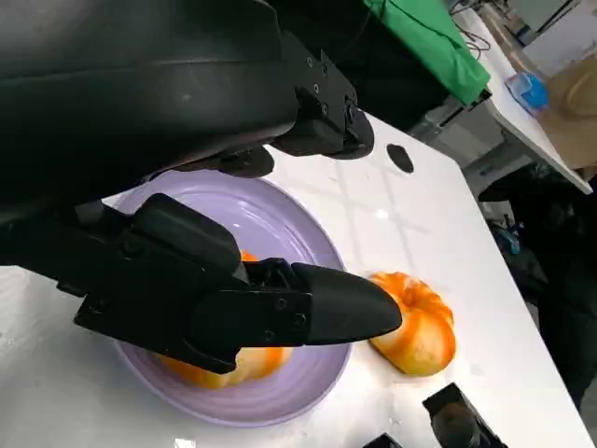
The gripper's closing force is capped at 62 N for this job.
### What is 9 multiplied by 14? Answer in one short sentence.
9 multiplied by 14 is 126.

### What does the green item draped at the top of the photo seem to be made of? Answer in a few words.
Fabric, by the look of it

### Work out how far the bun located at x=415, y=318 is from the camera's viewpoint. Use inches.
12.7 inches

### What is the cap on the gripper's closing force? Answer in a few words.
62 N

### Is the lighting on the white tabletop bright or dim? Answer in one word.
Bright

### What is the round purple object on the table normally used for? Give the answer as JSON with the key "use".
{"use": "holding or serving food"}

